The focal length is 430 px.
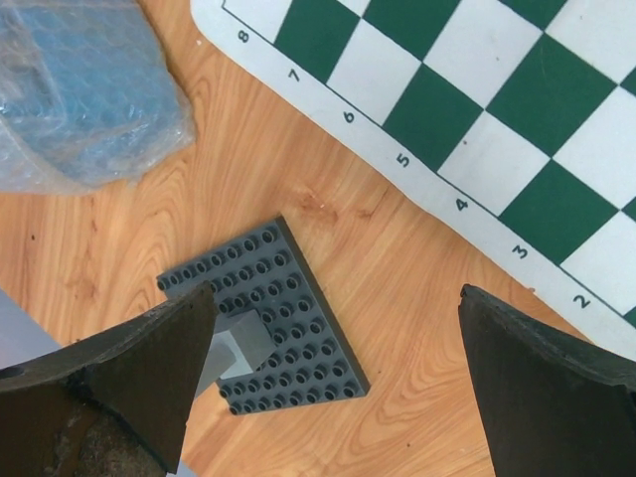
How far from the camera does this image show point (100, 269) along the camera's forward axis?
1.236 ft

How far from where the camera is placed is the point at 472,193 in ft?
0.682

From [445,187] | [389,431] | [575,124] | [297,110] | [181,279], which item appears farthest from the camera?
[181,279]

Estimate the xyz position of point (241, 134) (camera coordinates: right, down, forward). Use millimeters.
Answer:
(-45, -62, 262)

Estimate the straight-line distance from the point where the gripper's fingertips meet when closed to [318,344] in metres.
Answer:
0.139

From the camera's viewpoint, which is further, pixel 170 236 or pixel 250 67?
pixel 170 236

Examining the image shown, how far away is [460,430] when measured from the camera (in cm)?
26.0

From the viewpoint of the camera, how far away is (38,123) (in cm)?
21.3

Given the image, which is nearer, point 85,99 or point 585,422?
point 585,422

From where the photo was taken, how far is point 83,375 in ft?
0.247

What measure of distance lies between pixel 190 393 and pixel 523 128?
0.172 m

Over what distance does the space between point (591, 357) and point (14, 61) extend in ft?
0.838

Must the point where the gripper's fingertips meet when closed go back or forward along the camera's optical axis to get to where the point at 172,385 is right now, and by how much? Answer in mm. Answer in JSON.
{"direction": "back", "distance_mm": 37}

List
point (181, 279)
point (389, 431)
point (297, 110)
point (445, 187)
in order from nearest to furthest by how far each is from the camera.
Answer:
point (445, 187), point (297, 110), point (389, 431), point (181, 279)

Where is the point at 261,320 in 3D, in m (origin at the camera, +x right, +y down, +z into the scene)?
(-0.037, 0.055, 0.292)

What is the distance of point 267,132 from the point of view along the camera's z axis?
0.253 meters

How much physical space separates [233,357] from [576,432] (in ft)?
0.743

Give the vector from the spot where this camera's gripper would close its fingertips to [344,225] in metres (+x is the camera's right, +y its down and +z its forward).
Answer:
(0.009, -0.027, 0.101)

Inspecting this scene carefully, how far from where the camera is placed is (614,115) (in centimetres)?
17.1

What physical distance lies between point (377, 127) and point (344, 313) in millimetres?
117

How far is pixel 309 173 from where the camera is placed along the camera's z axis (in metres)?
0.249

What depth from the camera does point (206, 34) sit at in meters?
0.250

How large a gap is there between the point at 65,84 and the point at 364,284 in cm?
18.8

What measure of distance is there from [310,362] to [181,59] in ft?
0.681

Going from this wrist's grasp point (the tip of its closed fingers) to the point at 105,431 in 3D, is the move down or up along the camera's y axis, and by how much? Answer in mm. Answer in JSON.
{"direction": "down", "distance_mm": 17}

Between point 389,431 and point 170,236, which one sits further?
point 170,236

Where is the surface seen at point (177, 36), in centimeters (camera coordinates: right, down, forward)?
(-8.3, -12.0, 26.0)
